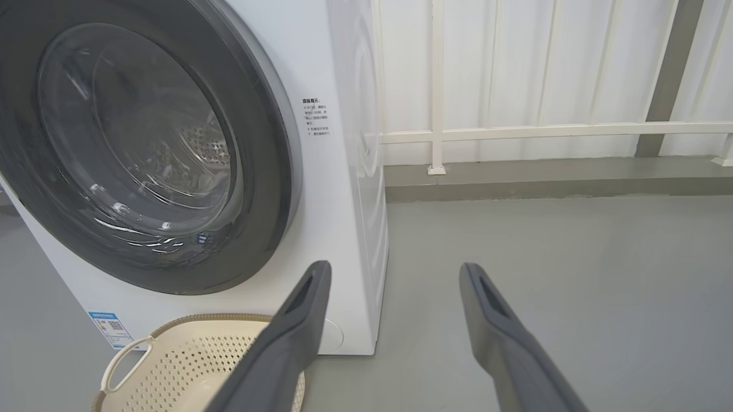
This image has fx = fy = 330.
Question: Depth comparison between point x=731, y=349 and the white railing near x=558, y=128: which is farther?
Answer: Measured from the camera, the farther of point x=731, y=349 and the white railing near x=558, y=128 is the white railing near x=558, y=128.

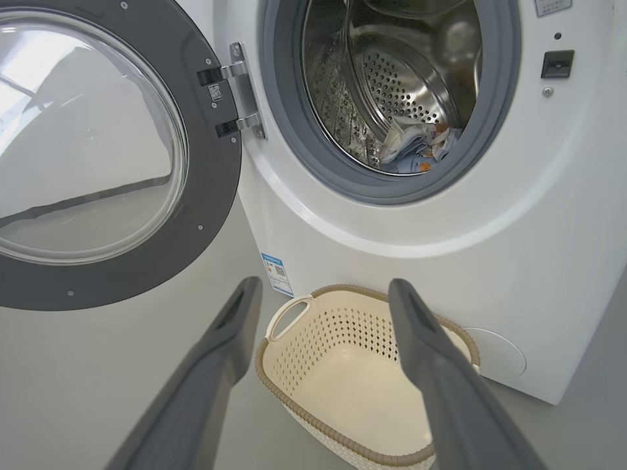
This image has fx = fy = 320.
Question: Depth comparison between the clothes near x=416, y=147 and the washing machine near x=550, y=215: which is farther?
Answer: Measured from the camera, the farther of the clothes near x=416, y=147 and the washing machine near x=550, y=215 is the clothes.

